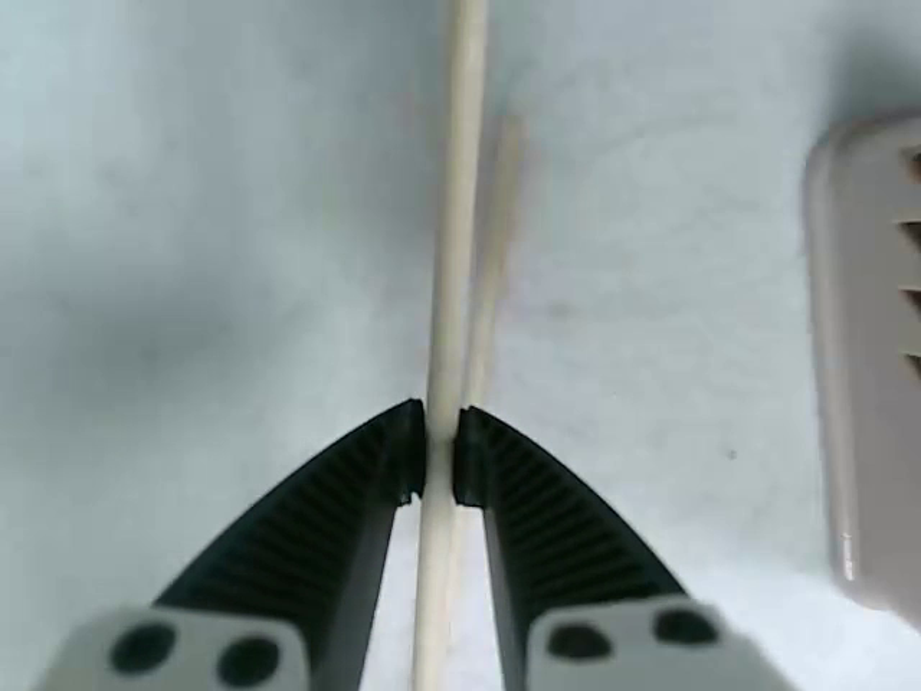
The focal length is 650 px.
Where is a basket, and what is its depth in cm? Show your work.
Pixel: (871, 362)
Edges: (862, 121), (862, 603)
Size in pixels = 603 - 121 = 482 px
Actual size ≈ 14.0 cm
Distance = focal length · actual size / size in pixels = 650 · 14.0 / 482 = 18.9 cm
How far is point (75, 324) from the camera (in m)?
0.160
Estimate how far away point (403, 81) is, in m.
0.161
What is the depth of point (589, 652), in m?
0.075
